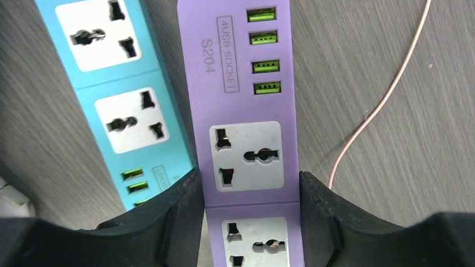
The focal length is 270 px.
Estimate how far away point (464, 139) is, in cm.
25.8
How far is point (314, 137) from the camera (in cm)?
22.2
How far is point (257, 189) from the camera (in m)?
0.130
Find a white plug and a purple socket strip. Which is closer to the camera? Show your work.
White plug: pixel (94, 20), depth ≈ 14.1 cm
Purple socket strip: pixel (221, 54), depth ≈ 11.7 cm
Compare the depths: 11.7 < 14.1
Closer to the camera: purple socket strip
